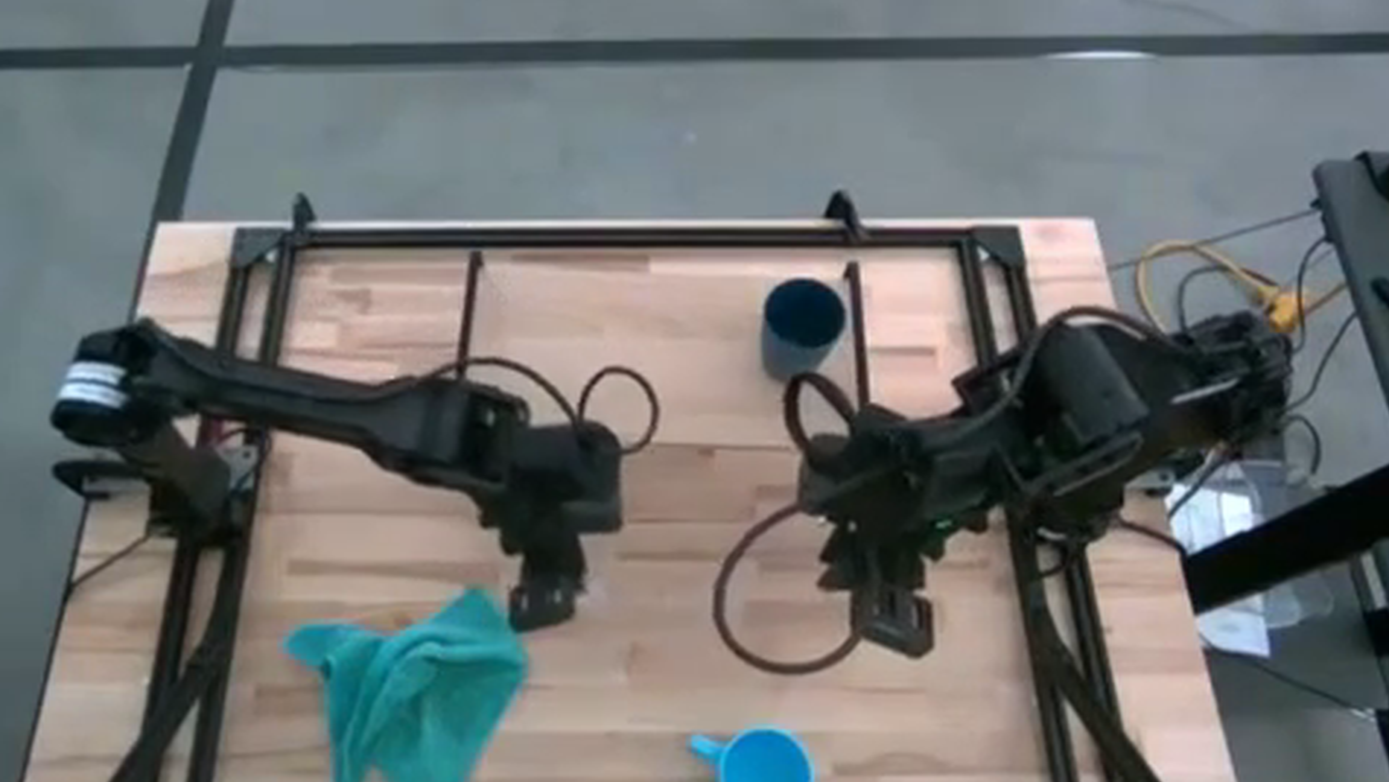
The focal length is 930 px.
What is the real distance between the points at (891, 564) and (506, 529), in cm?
31.2
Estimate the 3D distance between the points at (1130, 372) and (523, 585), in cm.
47.0
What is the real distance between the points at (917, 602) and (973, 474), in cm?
11.8
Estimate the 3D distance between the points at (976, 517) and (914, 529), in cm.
3.8
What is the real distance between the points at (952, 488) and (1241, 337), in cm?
24.6
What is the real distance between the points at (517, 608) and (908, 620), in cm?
31.2
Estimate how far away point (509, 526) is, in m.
0.762
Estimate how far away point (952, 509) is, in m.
0.516
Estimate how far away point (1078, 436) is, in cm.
49.5
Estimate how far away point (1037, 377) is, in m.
0.511
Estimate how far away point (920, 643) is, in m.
0.574
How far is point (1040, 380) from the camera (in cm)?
51.0
